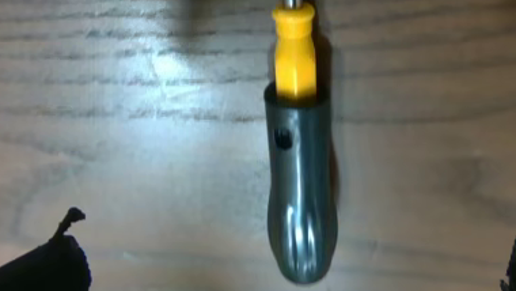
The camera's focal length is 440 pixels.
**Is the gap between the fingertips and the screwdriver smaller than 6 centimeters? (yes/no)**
yes

